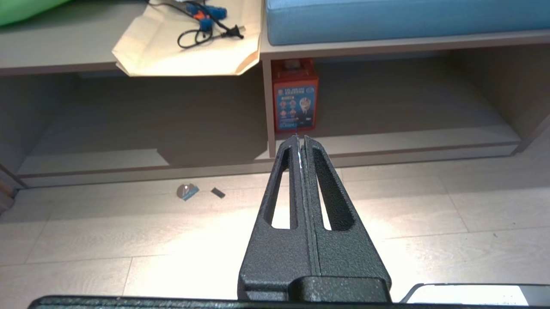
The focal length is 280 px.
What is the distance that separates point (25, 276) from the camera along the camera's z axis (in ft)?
2.41

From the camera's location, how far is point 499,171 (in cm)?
89.3

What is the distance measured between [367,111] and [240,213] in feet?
1.84

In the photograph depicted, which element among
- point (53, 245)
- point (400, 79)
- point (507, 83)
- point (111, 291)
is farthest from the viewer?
point (400, 79)

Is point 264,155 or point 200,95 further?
point 200,95

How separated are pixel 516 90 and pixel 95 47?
121.2 cm

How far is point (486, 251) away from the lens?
737 mm

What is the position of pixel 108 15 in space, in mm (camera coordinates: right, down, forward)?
(-440, -375, 730)

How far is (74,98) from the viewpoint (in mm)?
1072

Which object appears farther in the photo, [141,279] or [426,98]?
[426,98]

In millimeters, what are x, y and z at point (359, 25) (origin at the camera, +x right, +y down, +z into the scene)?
(178, -283, 593)

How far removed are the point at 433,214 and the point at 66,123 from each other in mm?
1255

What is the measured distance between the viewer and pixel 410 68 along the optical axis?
3.712 ft

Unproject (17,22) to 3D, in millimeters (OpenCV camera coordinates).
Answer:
(-669, -352, 721)

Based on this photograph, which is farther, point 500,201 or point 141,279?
point 500,201

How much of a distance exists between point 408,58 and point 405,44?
25.53 inches

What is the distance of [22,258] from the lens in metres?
0.77

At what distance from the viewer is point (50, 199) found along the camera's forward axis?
2.888 feet

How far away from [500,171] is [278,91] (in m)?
0.76

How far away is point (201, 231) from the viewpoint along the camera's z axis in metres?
0.80

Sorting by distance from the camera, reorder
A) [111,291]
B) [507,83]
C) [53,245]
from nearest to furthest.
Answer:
[111,291] < [53,245] < [507,83]

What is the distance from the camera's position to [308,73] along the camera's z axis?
816mm

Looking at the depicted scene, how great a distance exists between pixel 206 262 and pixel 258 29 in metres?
0.60
